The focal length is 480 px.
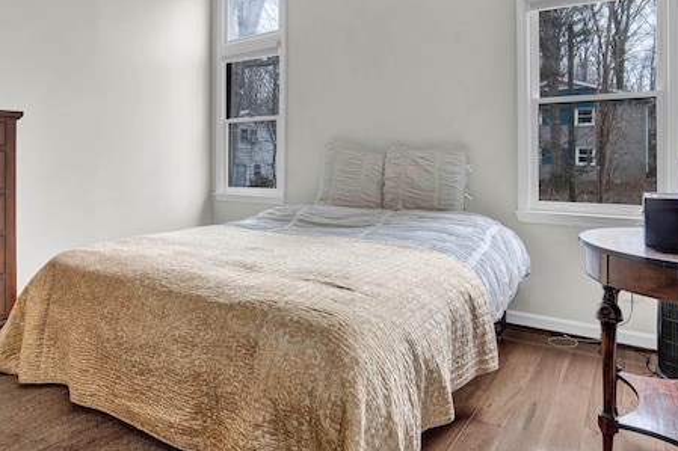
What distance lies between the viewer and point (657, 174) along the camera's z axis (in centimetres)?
267

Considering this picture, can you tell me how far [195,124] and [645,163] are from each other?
3.47 metres

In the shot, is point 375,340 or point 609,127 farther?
point 609,127

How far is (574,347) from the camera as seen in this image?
9.10 ft

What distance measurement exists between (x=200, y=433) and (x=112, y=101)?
116 inches

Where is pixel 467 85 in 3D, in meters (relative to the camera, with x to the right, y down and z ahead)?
(0.83, -0.92, 3.13)

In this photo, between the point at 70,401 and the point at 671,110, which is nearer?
the point at 70,401

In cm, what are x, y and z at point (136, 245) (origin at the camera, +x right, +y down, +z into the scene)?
(-93, 9, 217)

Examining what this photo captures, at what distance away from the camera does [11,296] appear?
2.64m

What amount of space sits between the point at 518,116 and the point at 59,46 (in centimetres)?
314

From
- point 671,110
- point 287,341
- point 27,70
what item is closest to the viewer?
point 287,341

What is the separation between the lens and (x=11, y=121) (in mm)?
2544

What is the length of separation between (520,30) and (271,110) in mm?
2117

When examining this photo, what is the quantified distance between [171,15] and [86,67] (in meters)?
0.97

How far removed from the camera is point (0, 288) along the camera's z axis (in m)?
2.59

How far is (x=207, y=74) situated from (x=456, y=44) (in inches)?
94.4

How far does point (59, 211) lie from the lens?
3.31 m

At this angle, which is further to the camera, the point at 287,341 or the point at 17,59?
the point at 17,59

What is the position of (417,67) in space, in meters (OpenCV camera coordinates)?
(0.54, -1.11, 3.30)

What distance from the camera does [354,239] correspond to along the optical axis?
93.2 inches

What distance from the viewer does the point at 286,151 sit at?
3996mm

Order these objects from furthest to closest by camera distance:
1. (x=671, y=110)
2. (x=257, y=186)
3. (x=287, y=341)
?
(x=257, y=186) > (x=671, y=110) > (x=287, y=341)

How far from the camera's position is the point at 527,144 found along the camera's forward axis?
2982mm
